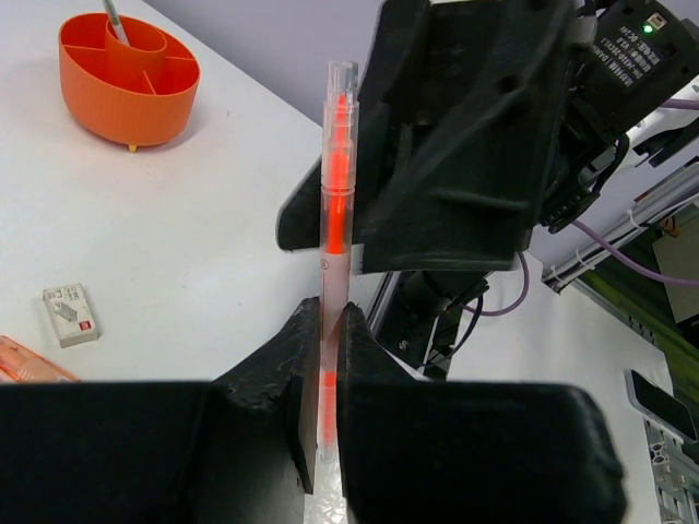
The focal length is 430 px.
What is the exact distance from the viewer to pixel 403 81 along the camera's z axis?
0.533 feet

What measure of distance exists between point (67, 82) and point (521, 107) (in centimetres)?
50.9

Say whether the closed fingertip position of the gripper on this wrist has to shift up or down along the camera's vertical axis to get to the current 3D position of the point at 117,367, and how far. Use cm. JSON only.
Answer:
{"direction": "down", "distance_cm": 7.5}

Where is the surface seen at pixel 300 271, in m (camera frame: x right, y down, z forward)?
(-0.062, 0.007, 0.551)

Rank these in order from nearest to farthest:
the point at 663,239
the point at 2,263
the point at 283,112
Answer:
the point at 2,263 → the point at 283,112 → the point at 663,239

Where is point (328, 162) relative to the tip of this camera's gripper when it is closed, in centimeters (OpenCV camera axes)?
(0.0, -4.5, -3.1)

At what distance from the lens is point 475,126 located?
134 millimetres

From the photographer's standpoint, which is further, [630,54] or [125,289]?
[125,289]

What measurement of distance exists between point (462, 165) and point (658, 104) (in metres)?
0.142

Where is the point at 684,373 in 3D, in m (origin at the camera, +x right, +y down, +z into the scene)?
(2.090, 0.674, 2.647)

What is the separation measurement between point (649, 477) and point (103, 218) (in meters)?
0.832

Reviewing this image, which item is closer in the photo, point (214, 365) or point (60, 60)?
point (214, 365)

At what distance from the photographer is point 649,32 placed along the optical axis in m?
0.194

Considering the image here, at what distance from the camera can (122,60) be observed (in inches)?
18.53

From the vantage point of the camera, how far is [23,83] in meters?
0.513

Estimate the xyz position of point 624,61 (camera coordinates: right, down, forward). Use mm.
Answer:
(130, -97, 201)

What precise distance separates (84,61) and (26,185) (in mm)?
151

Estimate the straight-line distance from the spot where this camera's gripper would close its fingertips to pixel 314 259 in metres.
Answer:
0.427

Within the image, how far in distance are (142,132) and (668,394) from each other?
0.966 metres

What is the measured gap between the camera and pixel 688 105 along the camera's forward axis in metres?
0.347

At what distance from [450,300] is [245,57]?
56.7cm

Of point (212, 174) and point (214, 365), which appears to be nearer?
point (214, 365)

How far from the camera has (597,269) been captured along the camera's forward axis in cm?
292.7

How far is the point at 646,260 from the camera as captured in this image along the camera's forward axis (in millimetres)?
3385

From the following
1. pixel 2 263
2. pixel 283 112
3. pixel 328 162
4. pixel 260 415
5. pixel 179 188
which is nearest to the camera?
pixel 260 415

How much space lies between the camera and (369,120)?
0.498 ft

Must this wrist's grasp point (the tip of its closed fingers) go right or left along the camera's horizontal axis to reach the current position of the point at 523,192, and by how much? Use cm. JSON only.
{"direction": "right", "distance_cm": 7.0}
